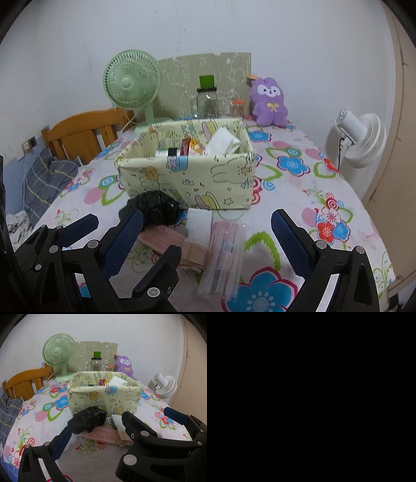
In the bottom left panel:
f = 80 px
From where the picture was taken, the spot at pixel (143, 360) is about 64.6 cm away.
Measured from the camera, the pink pack located at (102, 434) is 17.4 cm away.
Of the spot at pixel (118, 360) and the spot at pixel (160, 407), the one nearer the lens is the spot at pixel (160, 407).
The direct distance between the pink pack located at (102, 434) and the spot at pixel (96, 384) works out to 20.6 cm.
Of the spot at pixel (96, 384) and the spot at pixel (56, 438), nearest the camera position is the spot at pixel (56, 438).
Seen from the camera, the spot at pixel (87, 434) lies at a depth of 17.3 cm.
